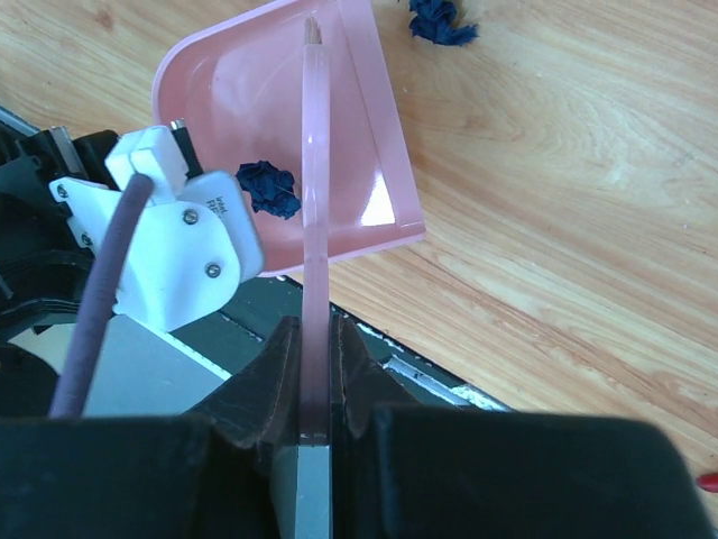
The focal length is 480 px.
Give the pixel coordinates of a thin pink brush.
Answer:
(315, 168)

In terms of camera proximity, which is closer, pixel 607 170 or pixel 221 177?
pixel 221 177

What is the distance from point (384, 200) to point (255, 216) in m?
0.082

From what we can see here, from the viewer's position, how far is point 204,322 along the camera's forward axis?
1.363 feet

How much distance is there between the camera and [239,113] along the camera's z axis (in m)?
0.278

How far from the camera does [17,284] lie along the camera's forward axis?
0.560ft

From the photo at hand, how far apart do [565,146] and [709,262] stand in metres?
0.100

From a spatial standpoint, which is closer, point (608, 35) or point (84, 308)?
point (84, 308)

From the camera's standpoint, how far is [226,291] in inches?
6.57

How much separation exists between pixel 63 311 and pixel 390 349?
233 mm

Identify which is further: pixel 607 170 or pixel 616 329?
pixel 616 329

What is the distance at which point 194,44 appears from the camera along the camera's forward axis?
240 millimetres

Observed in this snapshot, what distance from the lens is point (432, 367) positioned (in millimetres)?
362

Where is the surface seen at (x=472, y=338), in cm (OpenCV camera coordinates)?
(7.8, 4.8, 34.4)

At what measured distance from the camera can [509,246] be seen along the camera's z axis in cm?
31.2

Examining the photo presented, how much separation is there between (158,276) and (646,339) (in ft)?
0.939

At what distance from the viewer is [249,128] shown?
0.282 meters

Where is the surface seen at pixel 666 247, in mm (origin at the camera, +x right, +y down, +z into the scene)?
(171, -12, 284)
